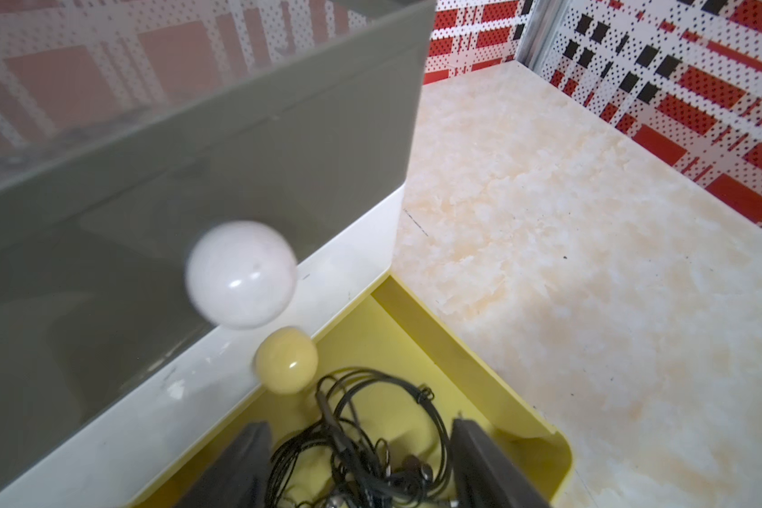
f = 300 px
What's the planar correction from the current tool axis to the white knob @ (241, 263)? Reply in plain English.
You'd move 2.9 centimetres to the left and 5.4 centimetres up.
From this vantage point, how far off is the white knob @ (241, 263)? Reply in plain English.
Around 7.5 centimetres.
